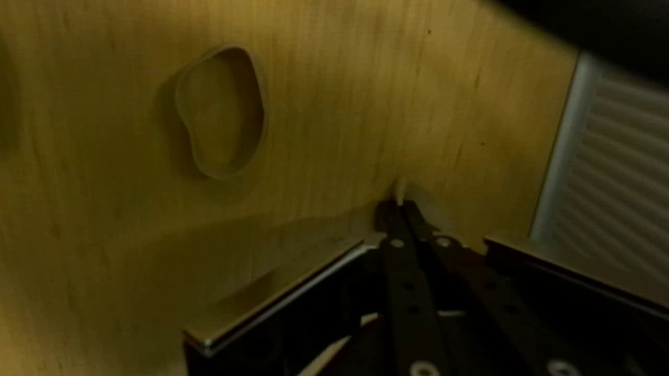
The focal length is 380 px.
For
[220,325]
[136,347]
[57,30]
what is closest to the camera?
[220,325]

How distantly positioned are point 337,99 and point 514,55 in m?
0.070

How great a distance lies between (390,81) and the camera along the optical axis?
0.150 meters

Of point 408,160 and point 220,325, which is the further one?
point 408,160

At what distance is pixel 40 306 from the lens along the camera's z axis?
0.602 ft

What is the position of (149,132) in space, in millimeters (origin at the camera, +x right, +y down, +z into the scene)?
(-74, -22, 153)

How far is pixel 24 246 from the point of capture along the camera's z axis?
17.0 cm

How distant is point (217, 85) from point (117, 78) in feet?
0.120

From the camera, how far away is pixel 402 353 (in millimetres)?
72

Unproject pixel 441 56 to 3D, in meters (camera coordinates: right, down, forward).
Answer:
(0.041, -0.051, 0.147)

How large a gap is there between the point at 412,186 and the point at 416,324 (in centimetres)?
9.4

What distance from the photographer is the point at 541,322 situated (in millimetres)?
81

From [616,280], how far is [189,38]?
0.505 ft

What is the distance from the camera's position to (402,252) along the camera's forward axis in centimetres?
11.7

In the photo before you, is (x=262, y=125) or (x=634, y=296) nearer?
(x=634, y=296)

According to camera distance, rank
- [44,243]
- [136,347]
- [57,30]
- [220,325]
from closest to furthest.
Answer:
[220,325] → [57,30] → [44,243] → [136,347]

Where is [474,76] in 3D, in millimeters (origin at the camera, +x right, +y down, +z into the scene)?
(55, -44, 151)

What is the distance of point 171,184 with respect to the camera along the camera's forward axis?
16.2cm

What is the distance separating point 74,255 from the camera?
0.568 ft

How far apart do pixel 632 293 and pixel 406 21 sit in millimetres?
110

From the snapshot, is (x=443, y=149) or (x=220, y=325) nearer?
(x=220, y=325)

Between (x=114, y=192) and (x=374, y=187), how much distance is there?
11.1 cm

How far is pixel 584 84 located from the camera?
15.0cm
